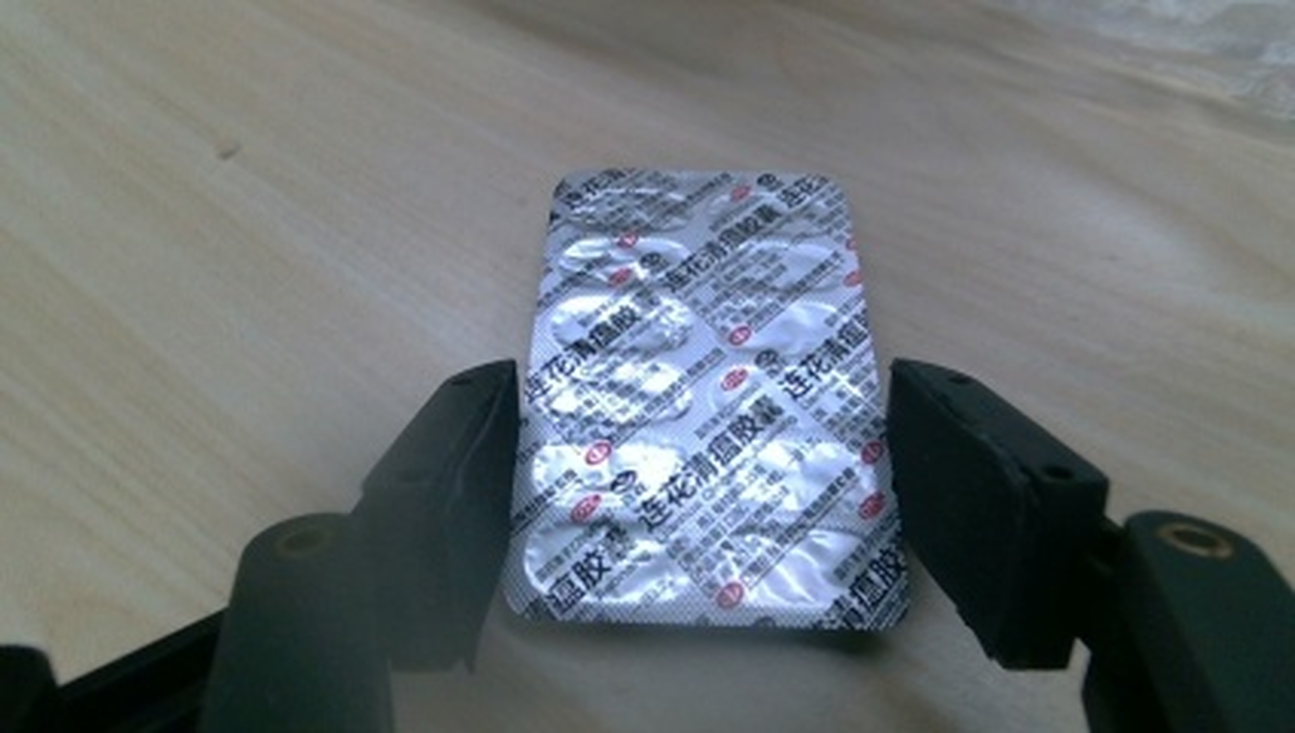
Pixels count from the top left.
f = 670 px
From where the picture was taken, the silver blister pack located at (707, 514) is about 8 centimeters away.
The width across the silver blister pack located at (707, 514) works out to 5 centimeters.
